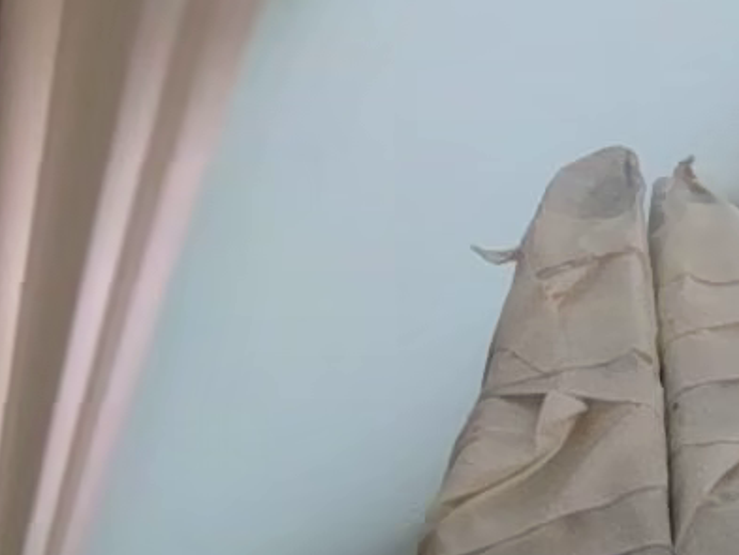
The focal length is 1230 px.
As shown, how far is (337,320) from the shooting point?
0.35m

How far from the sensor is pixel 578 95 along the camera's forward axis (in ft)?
1.01

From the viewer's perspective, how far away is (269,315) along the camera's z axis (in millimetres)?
322

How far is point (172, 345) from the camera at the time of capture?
0.30 m

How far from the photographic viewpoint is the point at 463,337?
43.4 centimetres

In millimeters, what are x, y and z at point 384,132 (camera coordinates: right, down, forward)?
(4, -32, 270)

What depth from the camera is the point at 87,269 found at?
0.817 ft

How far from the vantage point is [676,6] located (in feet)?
0.97

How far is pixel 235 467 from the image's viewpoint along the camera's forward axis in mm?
418

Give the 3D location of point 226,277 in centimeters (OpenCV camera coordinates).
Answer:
(-3.2, 0.0, 28.8)

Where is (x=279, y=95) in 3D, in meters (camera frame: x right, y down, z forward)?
(-0.016, -0.034, 0.233)

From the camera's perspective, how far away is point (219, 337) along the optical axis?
0.32 metres
